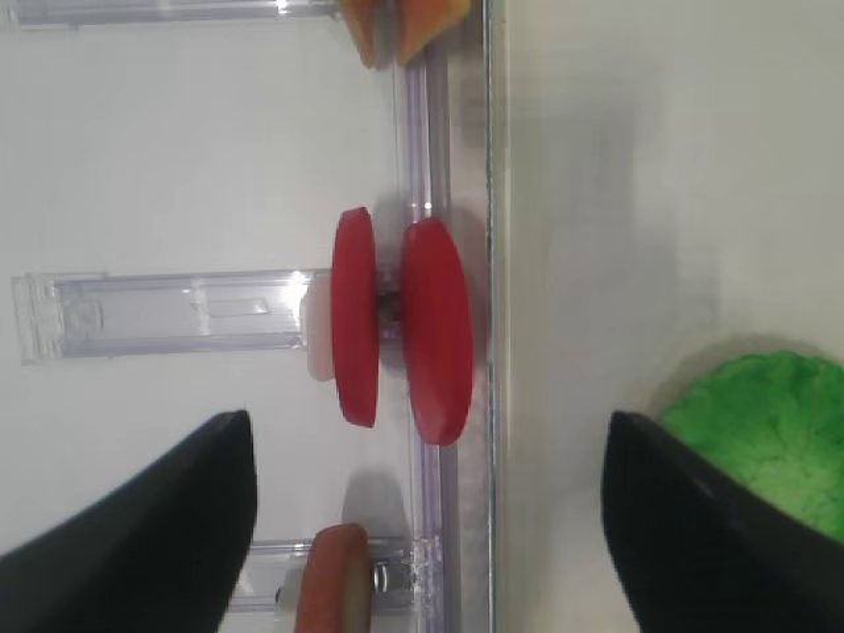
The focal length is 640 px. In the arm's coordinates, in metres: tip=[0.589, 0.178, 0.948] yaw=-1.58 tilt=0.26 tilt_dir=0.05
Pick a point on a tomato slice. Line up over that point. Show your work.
Tomato slice: at (435, 296)
Spot straight below the gripper: (428, 341)
Error right in the image ≈ 0.002 m
Error up in the image ≈ 0.014 m
Image right, in the arm's axes = (cos(yaw), sin(yaw)) = (cos(-1.58), sin(-1.58)) = (-0.009, -1.000)
Image up, in the arm's axes = (-sin(yaw), cos(yaw)) = (1.000, -0.009)
Move = error right × image right + error up × image up = 0.002 × (-0.009, -1.000) + 0.014 × (1.000, -0.009) = (0.014, -0.002) m
Target = tip + move = (0.589, 0.178) + (0.014, -0.002) = (0.603, 0.176) m
Length of the move = √(0.014² + (-0.002)²) = 0.014 m
Lined up to begin with (within 0.02 m)? 0.014 < 0.02, so yes
